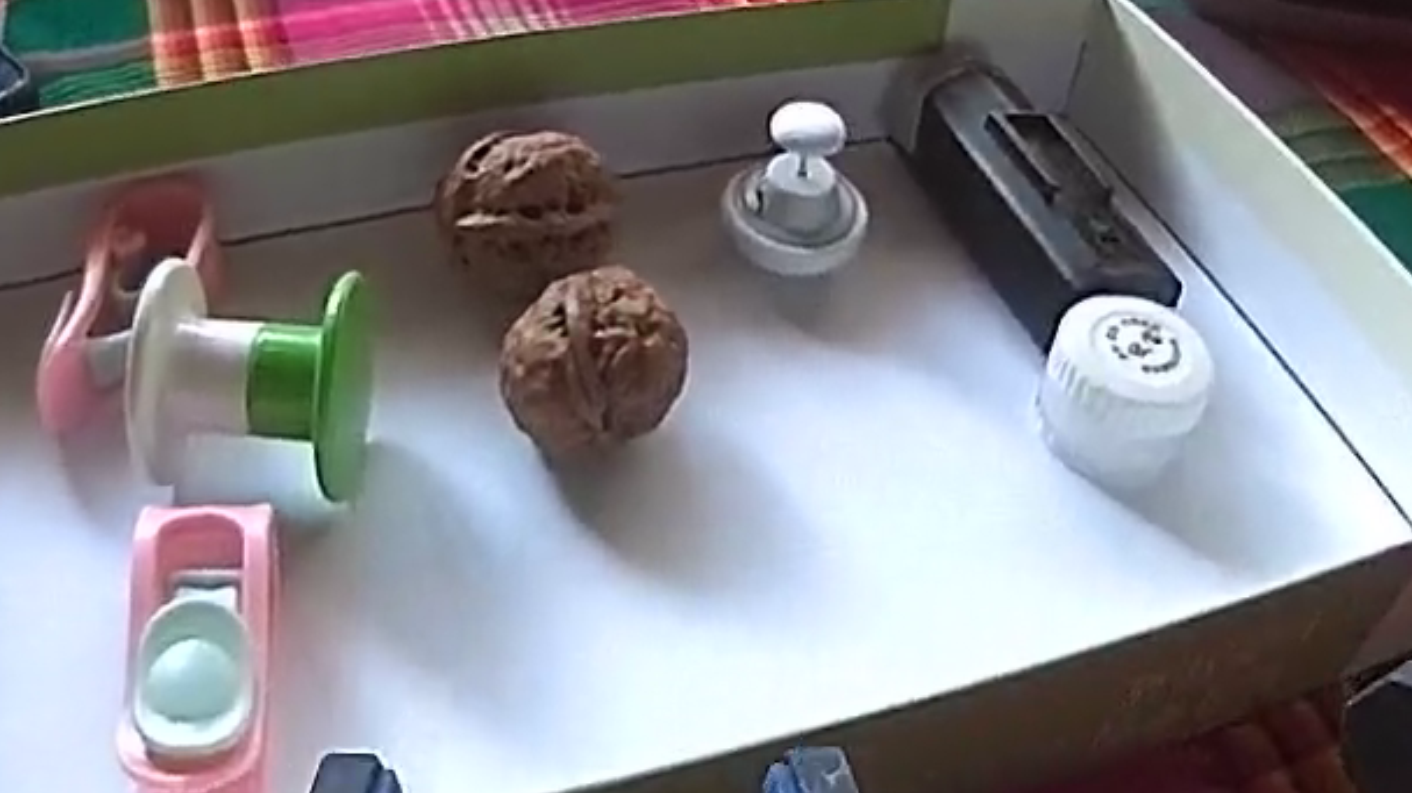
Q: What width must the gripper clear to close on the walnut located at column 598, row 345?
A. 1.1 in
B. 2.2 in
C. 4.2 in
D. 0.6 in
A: A.
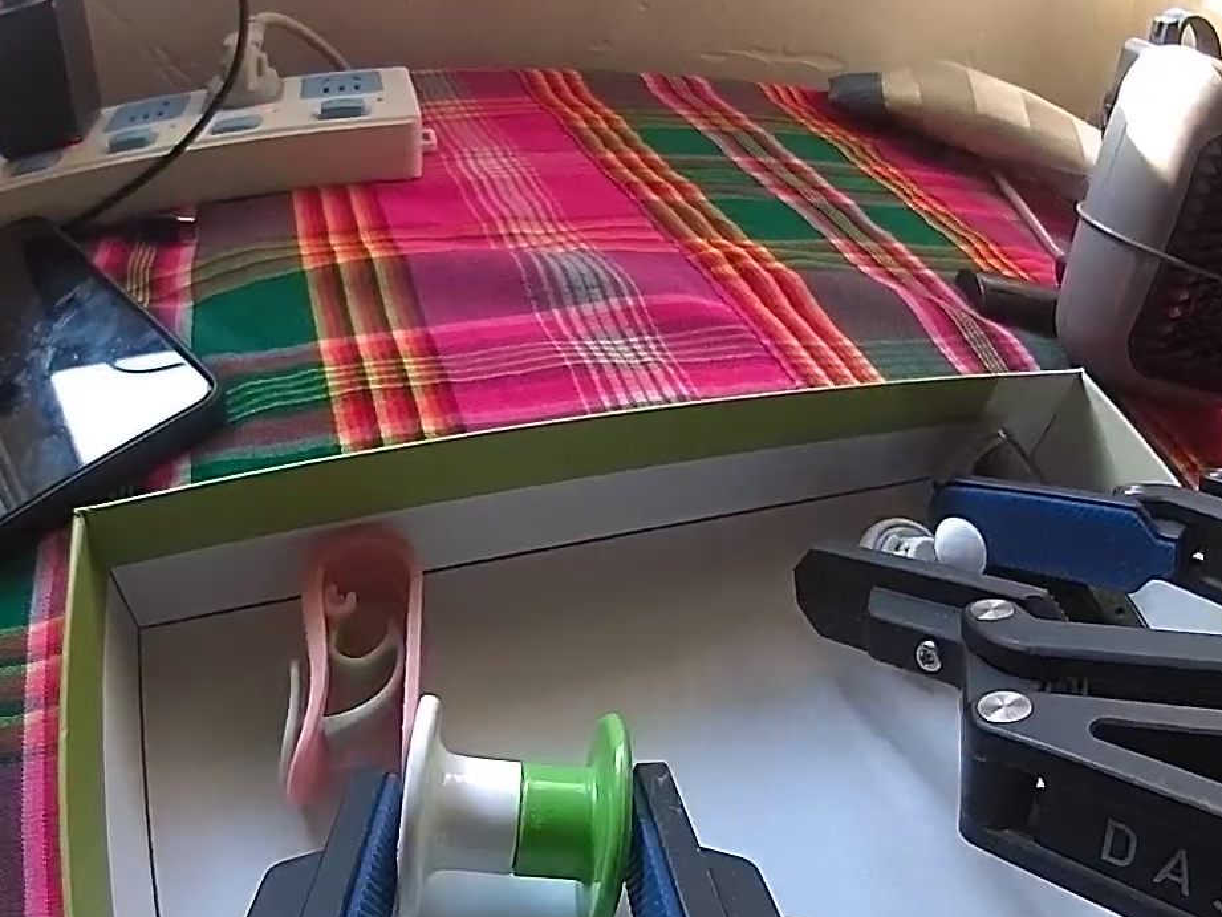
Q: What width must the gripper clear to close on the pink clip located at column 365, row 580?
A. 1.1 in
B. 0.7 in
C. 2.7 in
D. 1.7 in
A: B.
